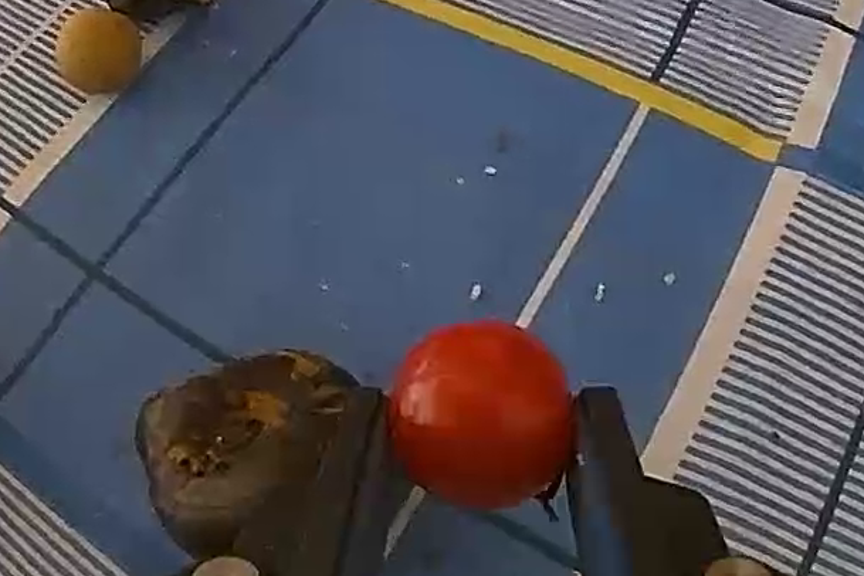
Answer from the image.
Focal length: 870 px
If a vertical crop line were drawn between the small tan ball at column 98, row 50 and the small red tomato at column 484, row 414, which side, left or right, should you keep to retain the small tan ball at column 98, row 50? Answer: left
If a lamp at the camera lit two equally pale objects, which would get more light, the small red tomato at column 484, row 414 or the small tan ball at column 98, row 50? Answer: the small red tomato
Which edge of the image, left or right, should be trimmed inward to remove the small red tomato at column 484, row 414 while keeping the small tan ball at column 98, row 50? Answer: right
